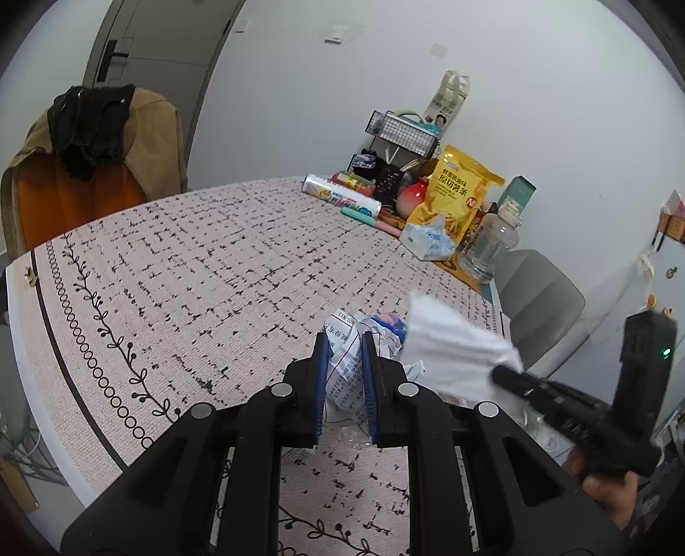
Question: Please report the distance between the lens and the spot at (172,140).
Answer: 491 mm

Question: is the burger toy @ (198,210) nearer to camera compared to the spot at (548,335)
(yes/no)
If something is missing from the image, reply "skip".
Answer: skip

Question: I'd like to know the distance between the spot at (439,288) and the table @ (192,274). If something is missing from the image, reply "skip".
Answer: 450 mm

